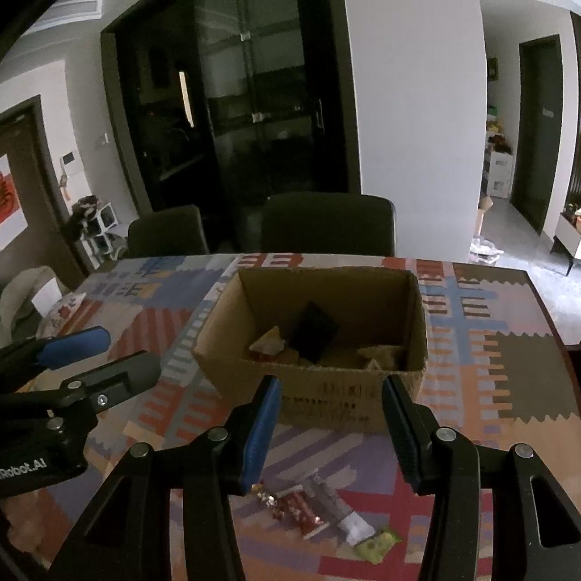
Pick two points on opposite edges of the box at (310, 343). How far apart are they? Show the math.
Real size ≈ 19.9 cm
Opposite edges: (305, 426), (315, 268)
Size in pixels = sqrt((315 - 305)^2 + (426 - 268)^2) = 158 px
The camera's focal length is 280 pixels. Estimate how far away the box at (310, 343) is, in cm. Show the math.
Distance = focal length * real size / size in pixels = 280 * 19.9 / 158 = 35.3 cm
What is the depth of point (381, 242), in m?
0.653
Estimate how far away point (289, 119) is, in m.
1.150
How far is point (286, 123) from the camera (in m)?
1.167
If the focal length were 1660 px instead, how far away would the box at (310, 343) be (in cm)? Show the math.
Distance = focal length * real size / size in pixels = 1660 * 19.9 / 158 = 209.1 cm
